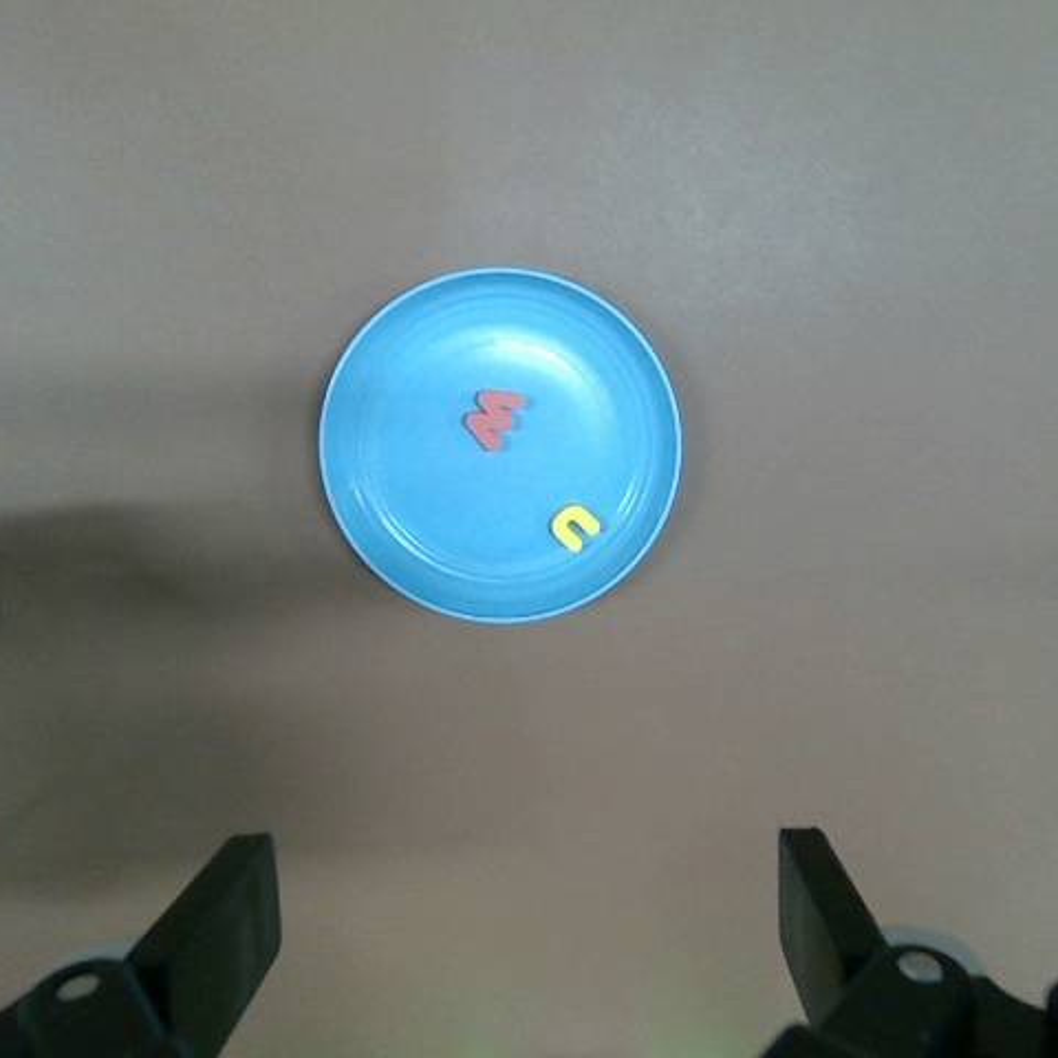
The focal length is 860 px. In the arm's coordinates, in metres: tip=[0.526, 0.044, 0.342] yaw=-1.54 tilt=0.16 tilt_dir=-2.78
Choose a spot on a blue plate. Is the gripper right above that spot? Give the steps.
Blue plate: at (501, 439)
Going straight down, the gripper lands at: (530, 480)
Error right in the picture ~ -0.016 m
Error up in the picture ~ 0.024 m
Picture right, in the arm's axes = (cos(yaw), sin(yaw)) = (cos(-1.54), sin(-1.54)) = (0.031, -1.000)
Picture up, in the arm's axes = (-sin(yaw), cos(yaw)) = (1.000, 0.031)
Move = error right * picture right + error up * picture up = -0.016 * (0.031, -1.000) + 0.024 * (1.000, 0.031) = (0.024, 0.017) m
Target = tip + move = (0.526, 0.044) + (0.024, 0.017) = (0.550, 0.061) m
Length of the move = sqrt(0.024**2 + 0.017**2) = 0.029 m
Lined up (within 0.02 m)? 0.029 >= 0.02, so no
